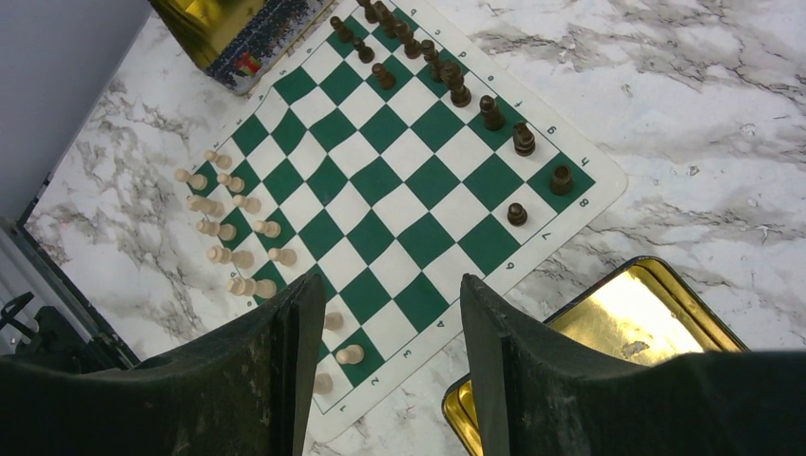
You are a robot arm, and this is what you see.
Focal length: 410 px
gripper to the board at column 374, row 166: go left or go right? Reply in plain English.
Left.
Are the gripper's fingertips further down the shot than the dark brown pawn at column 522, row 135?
Yes.
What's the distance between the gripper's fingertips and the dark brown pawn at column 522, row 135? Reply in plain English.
roughly 20.4 centimetres
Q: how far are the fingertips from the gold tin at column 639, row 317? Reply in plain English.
About 22.1 centimetres.
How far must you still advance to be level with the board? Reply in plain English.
Approx. 21.0 centimetres.
